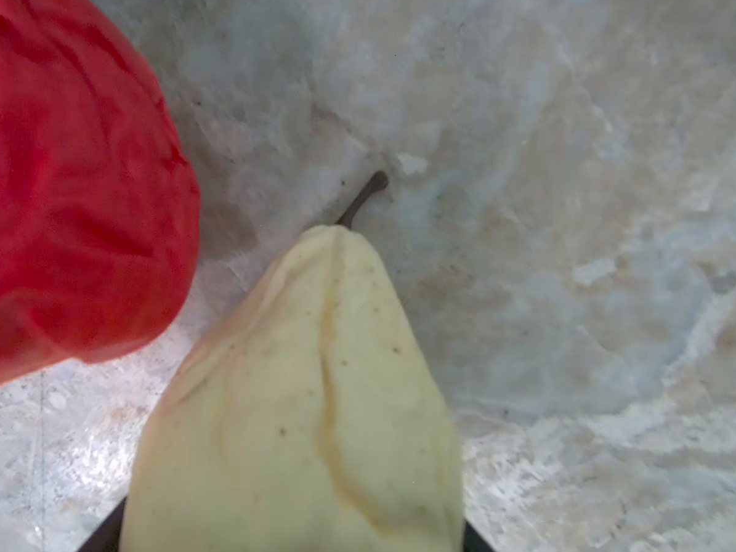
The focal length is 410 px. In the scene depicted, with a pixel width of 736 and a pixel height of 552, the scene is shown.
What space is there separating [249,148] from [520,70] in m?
0.07

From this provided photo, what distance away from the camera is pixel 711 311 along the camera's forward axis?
127mm

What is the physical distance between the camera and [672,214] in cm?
12.4

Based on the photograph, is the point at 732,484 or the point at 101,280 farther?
the point at 732,484

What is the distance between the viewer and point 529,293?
0.12m

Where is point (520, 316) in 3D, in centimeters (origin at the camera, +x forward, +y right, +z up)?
(12.2, 3.9, -1.0)

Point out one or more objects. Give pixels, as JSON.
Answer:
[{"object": "pale beige pear-shaped fruit", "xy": [299, 438]}]

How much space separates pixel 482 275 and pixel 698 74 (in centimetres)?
6.8

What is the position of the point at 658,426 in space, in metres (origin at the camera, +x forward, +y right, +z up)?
(0.129, 0.074, -0.037)

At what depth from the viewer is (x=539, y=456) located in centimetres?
12.6

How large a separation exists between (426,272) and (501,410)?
0.04 meters

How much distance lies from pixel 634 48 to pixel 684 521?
4.59 inches

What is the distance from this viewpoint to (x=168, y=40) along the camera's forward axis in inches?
4.11

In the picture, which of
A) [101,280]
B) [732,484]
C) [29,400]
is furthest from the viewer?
[732,484]

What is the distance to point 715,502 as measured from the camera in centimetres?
13.3

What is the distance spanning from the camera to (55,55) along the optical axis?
0.186 feet

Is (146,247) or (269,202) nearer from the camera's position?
(146,247)

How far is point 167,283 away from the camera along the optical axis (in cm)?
7.0
